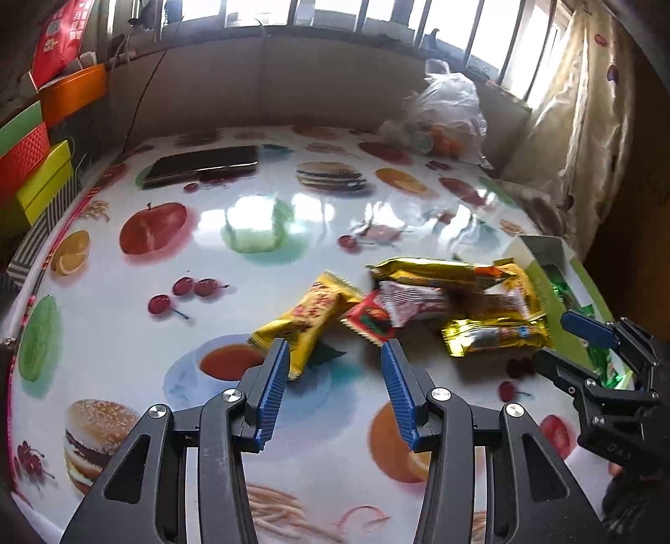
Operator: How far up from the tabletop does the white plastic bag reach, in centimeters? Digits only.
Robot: 17.1
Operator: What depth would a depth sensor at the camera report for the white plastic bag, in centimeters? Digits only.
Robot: 37.5
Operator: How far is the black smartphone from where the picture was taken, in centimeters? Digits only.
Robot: 29.2
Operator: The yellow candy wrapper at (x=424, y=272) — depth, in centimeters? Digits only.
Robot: 19.0
